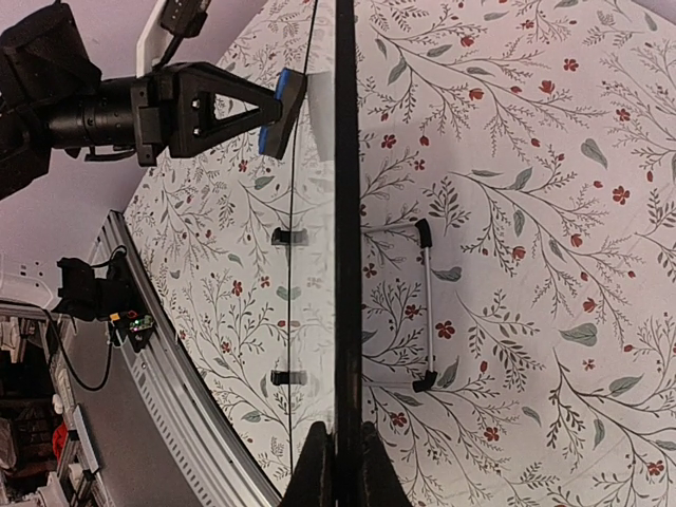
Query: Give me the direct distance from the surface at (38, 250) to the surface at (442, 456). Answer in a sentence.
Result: The Euclidean distance from the surface at (38, 250) to the surface at (442, 456) measures 835 millimetres.
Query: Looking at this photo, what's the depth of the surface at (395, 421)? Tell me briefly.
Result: The surface at (395, 421) is at a depth of 311 millimetres.
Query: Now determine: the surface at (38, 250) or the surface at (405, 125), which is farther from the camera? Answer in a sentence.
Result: Looking at the surface at (38, 250) and the surface at (405, 125), the one further back is the surface at (38, 250).
